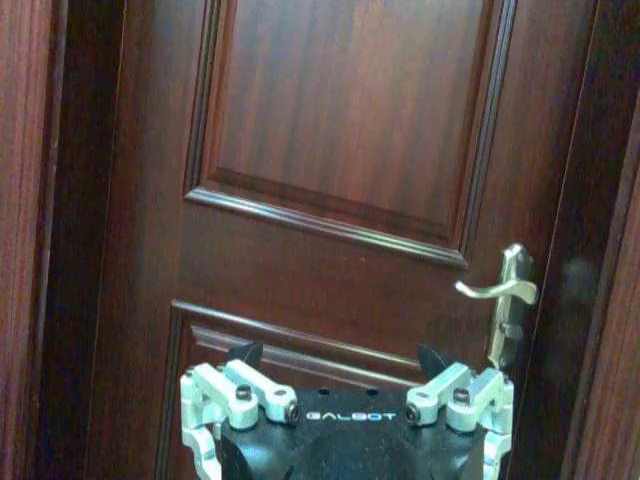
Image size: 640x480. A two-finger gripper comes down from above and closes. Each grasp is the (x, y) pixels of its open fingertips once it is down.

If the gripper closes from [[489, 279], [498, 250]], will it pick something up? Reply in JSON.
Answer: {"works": false, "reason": "finger_hits_object"}

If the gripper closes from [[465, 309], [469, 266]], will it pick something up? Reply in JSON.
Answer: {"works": true}

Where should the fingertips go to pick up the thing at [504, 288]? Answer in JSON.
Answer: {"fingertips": [[485, 302], [488, 271]]}

